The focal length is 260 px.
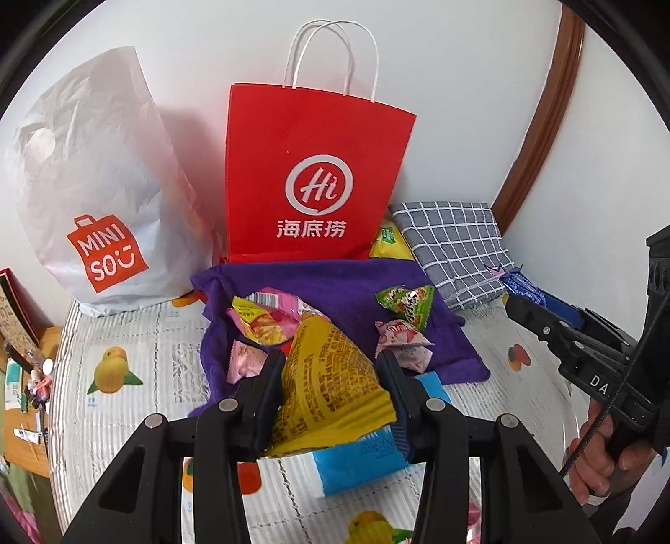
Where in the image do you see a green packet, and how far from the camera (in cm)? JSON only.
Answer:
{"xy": [408, 304], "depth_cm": 34.3}

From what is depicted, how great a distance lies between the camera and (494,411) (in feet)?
0.94

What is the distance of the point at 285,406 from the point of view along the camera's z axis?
0.09 meters

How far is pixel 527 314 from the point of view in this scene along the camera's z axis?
13.4 cm

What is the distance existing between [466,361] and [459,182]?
41.5cm

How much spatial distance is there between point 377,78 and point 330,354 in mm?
404

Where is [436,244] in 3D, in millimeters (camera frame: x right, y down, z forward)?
(203, -88, 456)

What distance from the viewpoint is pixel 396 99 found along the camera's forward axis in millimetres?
325

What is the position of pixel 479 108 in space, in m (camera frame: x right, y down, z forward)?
(0.308, -0.374, 0.361)

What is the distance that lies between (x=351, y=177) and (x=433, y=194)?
0.965 ft

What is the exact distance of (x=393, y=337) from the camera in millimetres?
305

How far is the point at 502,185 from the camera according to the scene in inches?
21.68

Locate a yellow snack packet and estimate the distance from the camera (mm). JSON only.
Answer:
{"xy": [330, 381], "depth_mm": 88}

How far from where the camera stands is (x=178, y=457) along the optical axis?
0.201ft

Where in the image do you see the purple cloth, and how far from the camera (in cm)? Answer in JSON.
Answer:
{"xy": [335, 280], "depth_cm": 39.5}

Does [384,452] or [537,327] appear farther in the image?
[384,452]

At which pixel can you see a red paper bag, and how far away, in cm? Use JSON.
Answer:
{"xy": [314, 175], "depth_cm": 28.2}

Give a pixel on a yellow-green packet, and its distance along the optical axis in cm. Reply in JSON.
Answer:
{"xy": [389, 242], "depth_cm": 43.7}

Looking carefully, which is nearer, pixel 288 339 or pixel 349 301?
pixel 288 339

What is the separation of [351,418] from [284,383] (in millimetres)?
33

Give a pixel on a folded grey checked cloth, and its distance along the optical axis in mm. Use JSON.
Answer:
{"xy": [456, 246], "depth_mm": 482}

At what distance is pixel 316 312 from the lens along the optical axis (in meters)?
0.28

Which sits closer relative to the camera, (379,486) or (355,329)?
(379,486)
